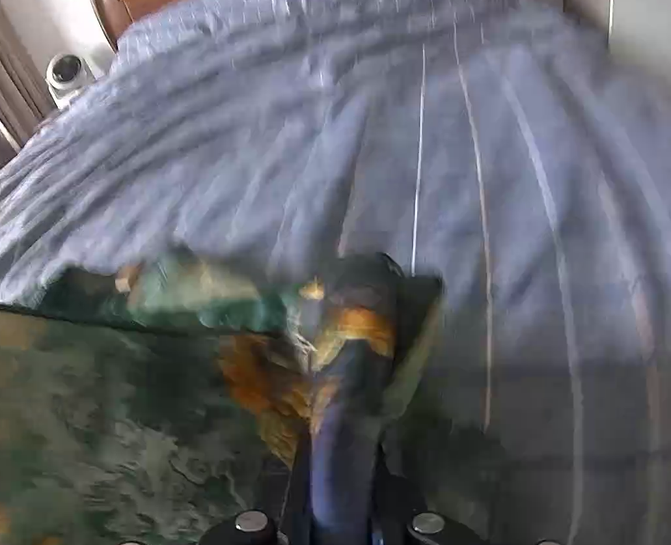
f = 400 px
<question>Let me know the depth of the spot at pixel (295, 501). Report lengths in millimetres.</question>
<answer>approx. 79 millimetres</answer>
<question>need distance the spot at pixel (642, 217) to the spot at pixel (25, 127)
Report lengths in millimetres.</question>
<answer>approx. 2509 millimetres</answer>
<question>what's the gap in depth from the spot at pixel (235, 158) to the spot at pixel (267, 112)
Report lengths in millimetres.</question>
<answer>approx. 68 millimetres</answer>
